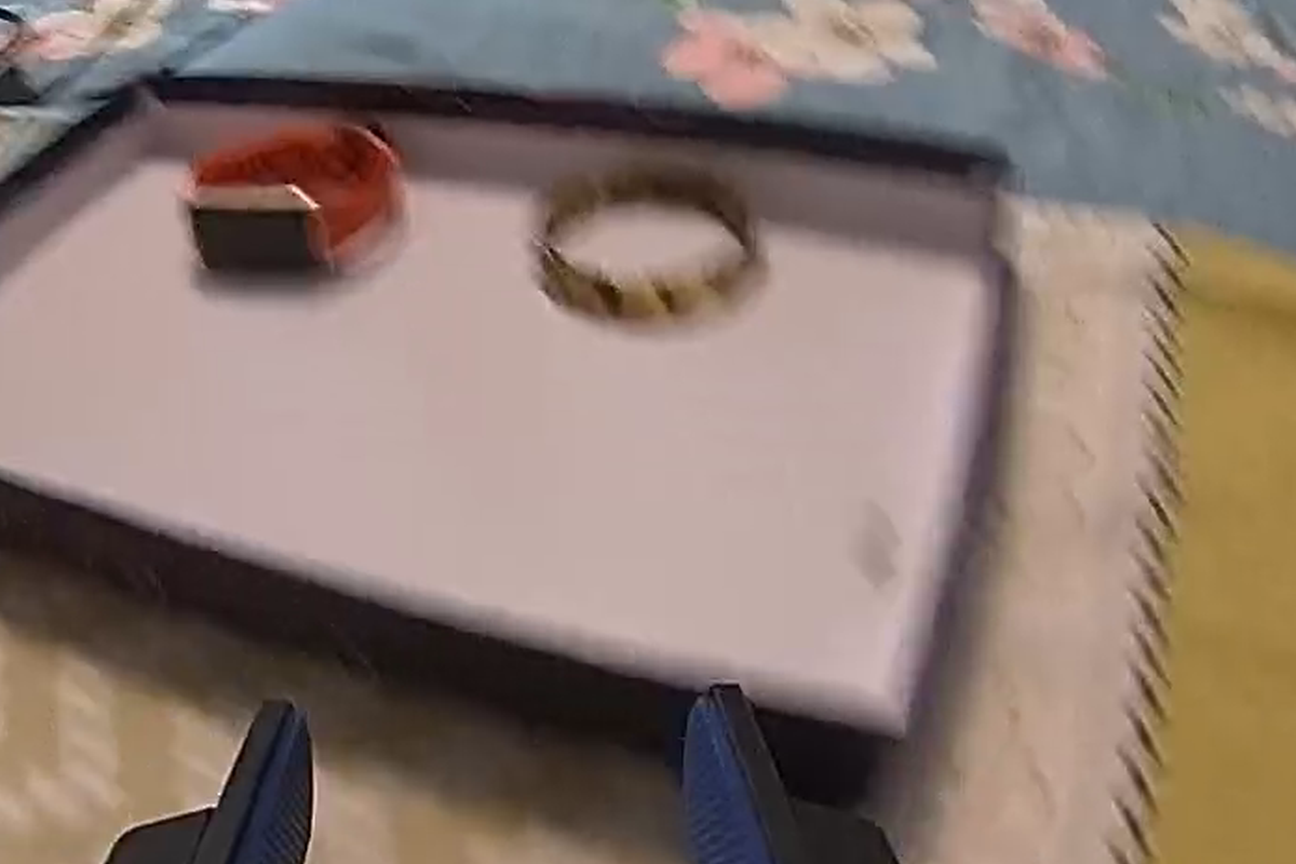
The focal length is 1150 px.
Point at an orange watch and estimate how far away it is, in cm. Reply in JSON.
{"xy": [283, 203], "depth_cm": 30.7}
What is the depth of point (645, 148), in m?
0.320
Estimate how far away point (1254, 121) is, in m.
0.493
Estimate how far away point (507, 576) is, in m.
0.231
